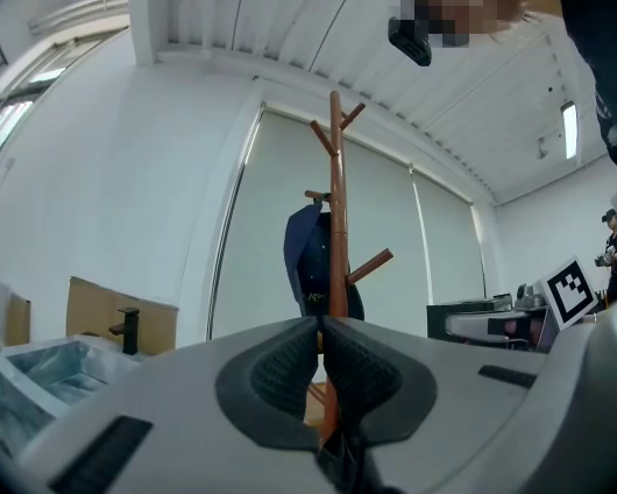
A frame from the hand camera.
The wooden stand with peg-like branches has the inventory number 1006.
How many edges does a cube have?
A cube has 12 edges.
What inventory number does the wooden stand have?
The wooden stand's inventory number is 1006.
Tell me the distance from the camera to the coat stand at 335,216. I need it in feet. No need to be exact. Reply in plain English.
Approximately 1 ft.
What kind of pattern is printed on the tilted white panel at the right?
Black-and-white square marker pattern
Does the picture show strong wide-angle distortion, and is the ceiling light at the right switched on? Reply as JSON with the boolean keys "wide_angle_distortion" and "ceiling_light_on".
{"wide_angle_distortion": true, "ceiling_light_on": true}
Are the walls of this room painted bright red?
No, the walls are white.
How far would I have to move to get from the spot at 340,180 to the spot at 458,171 in a straight line? I need it in feet. No need to be exact. Reply in plain English.
Around 10 ft.
